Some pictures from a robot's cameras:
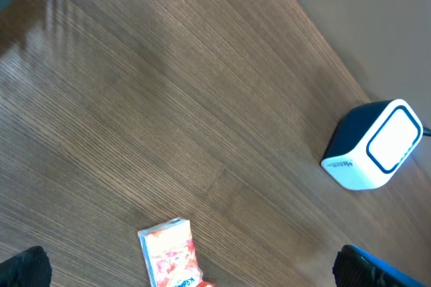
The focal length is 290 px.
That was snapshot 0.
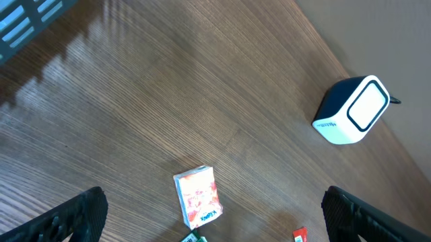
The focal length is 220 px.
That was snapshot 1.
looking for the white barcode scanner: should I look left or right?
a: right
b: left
a: right
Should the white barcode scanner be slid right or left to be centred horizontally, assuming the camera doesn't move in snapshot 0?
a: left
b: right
a: left
